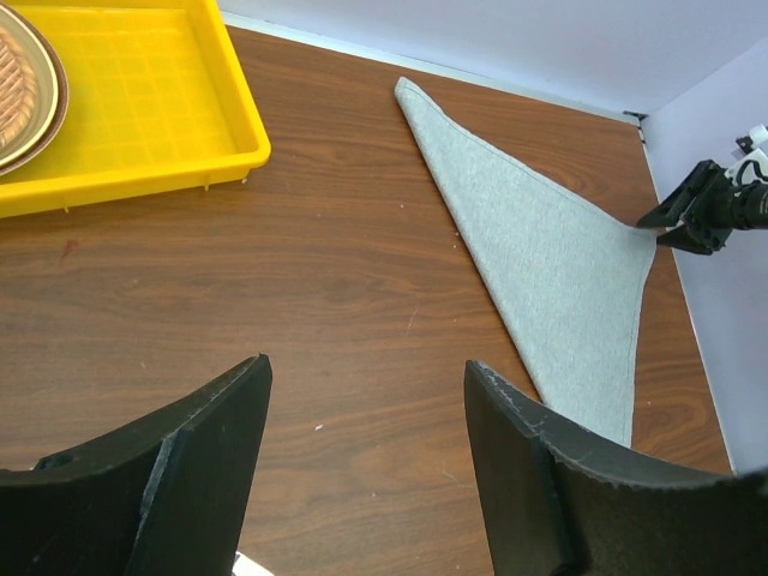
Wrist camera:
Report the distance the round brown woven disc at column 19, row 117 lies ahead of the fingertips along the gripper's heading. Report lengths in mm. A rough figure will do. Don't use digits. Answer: two hundred ninety-three millimetres
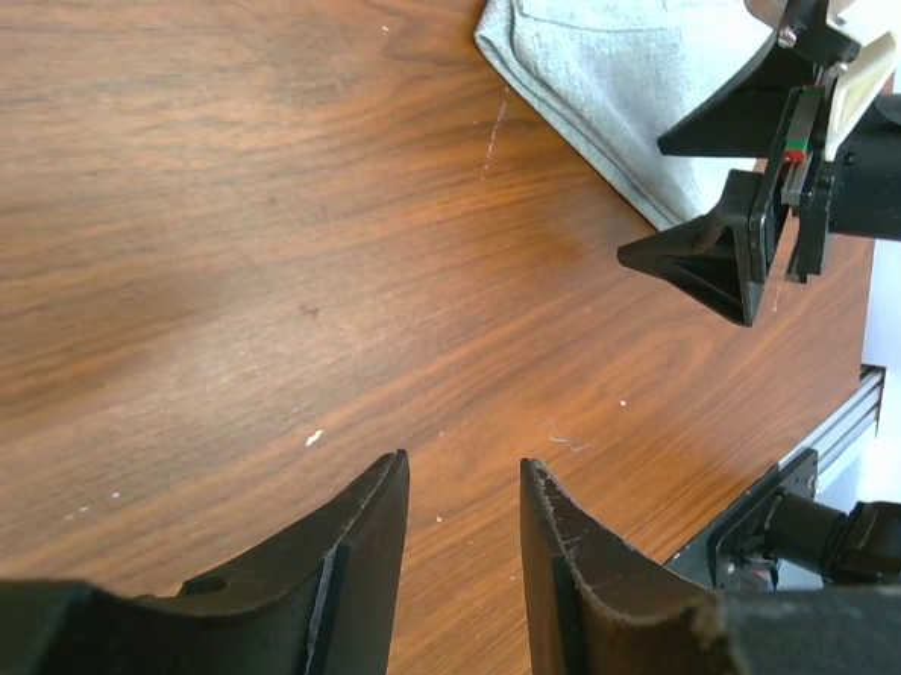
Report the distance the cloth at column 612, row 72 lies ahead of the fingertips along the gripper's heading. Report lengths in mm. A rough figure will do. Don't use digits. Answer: two hundred forty-three millimetres
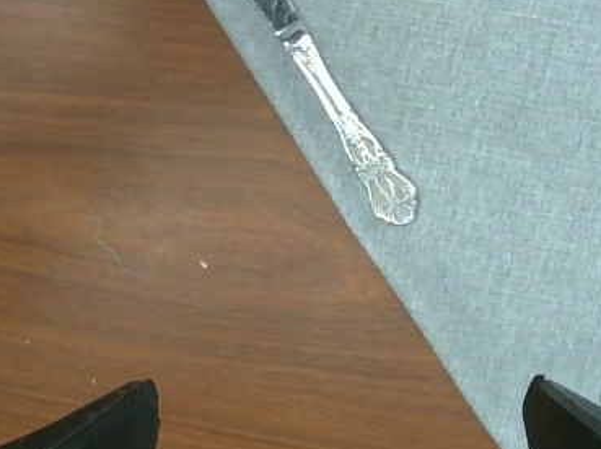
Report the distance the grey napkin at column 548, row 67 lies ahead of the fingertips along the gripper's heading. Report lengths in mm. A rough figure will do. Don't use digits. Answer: two hundred twenty-five millimetres
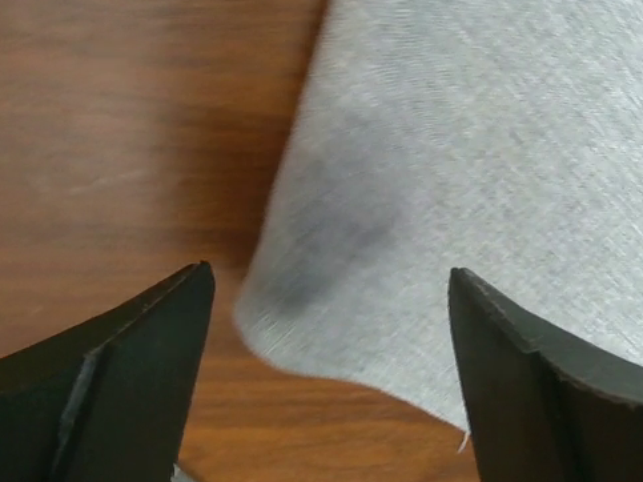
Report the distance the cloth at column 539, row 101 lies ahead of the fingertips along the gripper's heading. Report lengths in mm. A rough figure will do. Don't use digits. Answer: fifty-four millimetres
